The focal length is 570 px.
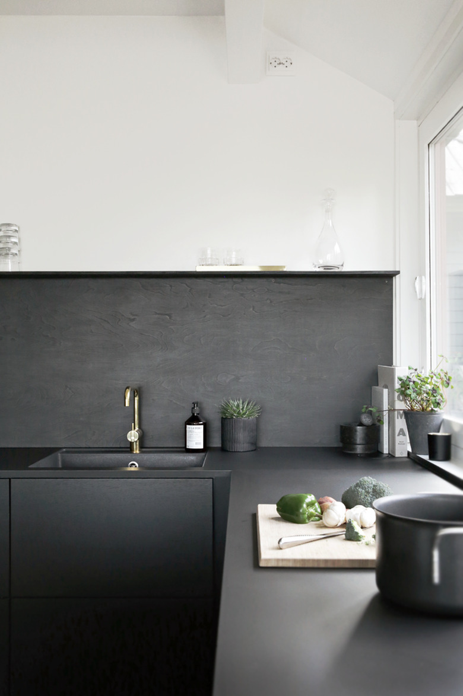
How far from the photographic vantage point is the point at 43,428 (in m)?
2.54

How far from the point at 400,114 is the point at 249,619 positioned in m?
2.28

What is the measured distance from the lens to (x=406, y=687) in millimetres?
660

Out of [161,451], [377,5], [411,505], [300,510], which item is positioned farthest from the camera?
[161,451]

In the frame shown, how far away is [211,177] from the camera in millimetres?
2564

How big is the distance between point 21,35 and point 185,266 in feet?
4.24

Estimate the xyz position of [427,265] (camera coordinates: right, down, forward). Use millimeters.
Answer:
(830, -348, 2430)

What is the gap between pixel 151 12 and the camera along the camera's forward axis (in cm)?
256

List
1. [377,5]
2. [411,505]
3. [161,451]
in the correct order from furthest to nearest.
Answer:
[161,451]
[377,5]
[411,505]

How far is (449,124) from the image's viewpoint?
86.4 inches

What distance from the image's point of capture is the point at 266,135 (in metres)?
2.57

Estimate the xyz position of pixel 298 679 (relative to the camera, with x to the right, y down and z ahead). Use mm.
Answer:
(79, 393, 680)

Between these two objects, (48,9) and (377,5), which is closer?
(377,5)

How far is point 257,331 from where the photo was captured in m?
2.55

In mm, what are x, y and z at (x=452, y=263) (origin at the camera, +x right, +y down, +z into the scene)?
(825, -316, 2148)

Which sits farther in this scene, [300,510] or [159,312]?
[159,312]

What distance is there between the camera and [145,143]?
8.44 feet

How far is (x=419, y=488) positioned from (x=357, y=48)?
176 cm

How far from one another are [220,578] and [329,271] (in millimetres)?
1305

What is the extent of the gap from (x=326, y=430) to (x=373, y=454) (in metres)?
0.27

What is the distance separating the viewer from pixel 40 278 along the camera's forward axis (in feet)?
8.38

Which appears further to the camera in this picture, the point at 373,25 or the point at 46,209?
the point at 46,209

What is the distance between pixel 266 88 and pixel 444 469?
1796 mm
